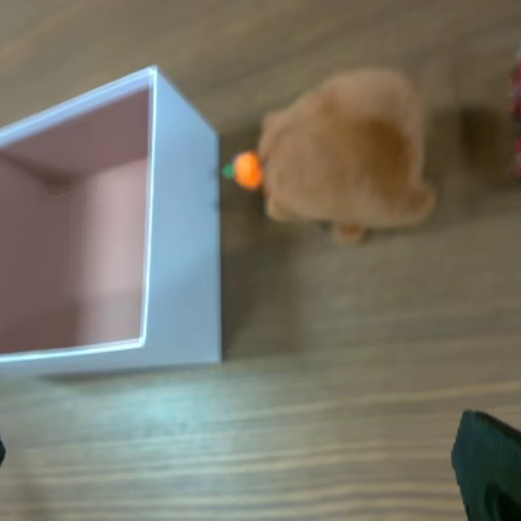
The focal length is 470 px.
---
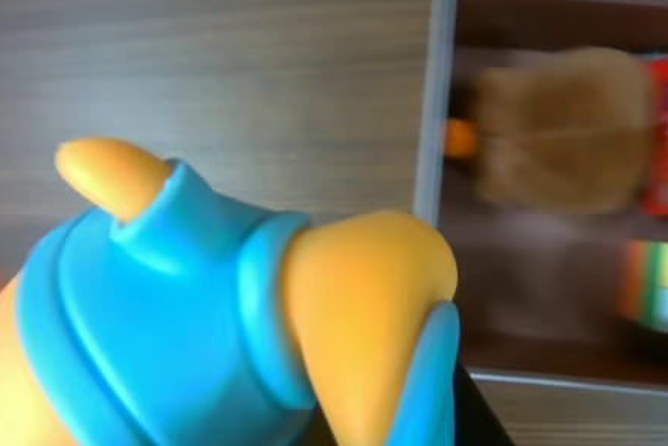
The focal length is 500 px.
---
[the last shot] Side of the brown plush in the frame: right.
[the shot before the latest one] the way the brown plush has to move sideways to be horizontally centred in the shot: left.
